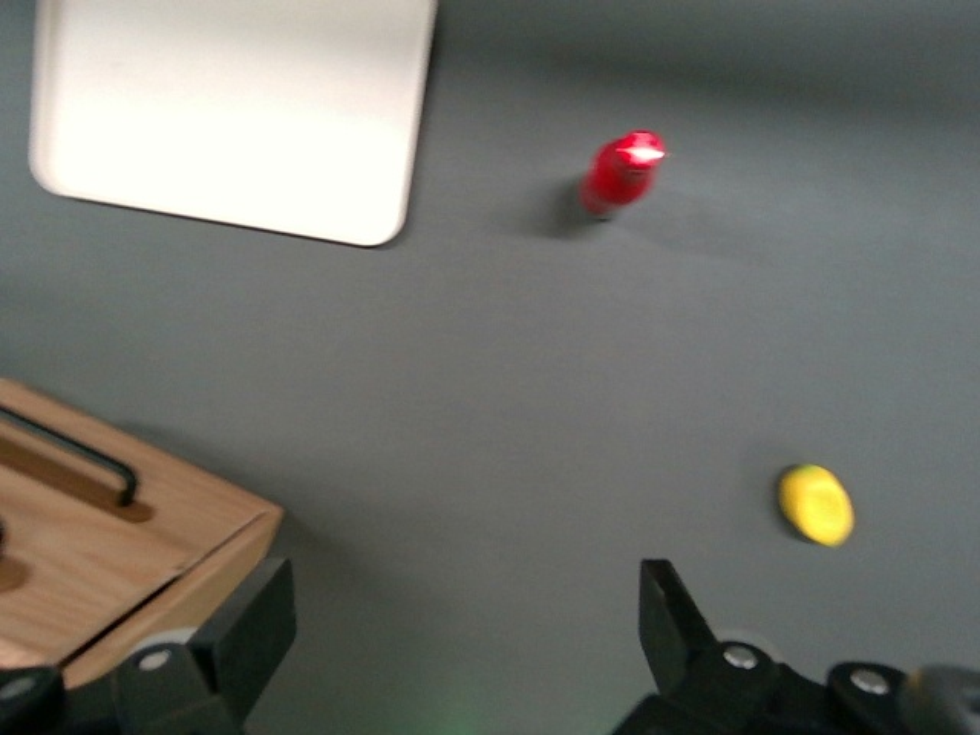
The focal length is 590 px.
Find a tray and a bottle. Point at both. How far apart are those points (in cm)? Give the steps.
Tray: pixel (230, 117), depth ≈ 58.5 cm
Bottle: pixel (622, 170), depth ≈ 42.3 cm
Gap in the image plane ≈ 37.3 cm
Depth gap = 58.5 − 42.3 = 16.2 cm
Distance = √(gap in the image plane² + depth gap²) = √(37.3² + 16.2²) = 40.7 cm
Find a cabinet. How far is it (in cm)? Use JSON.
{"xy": [115, 545], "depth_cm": 45.1}
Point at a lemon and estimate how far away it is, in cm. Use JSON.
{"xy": [815, 504], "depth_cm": 58.5}
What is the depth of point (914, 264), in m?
0.587
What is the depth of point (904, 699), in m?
0.085
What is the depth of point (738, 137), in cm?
57.6
